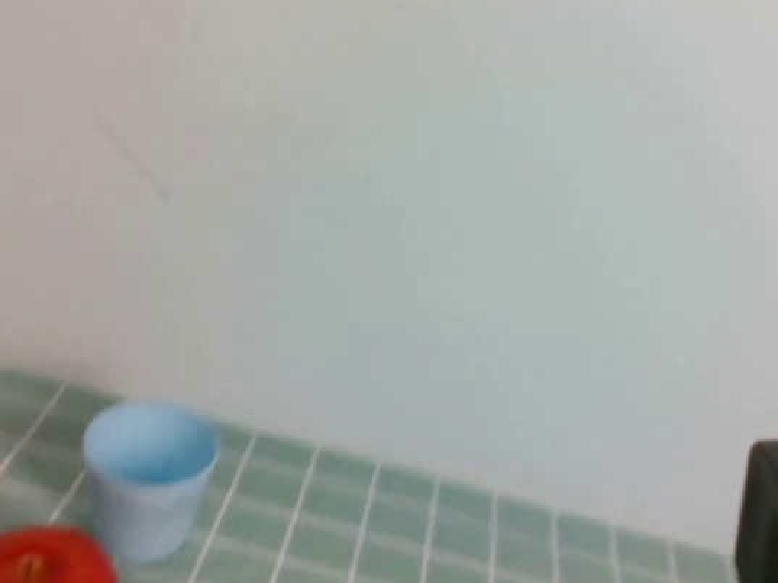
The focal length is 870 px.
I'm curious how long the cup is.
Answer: 98 millimeters
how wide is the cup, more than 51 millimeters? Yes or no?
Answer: Yes
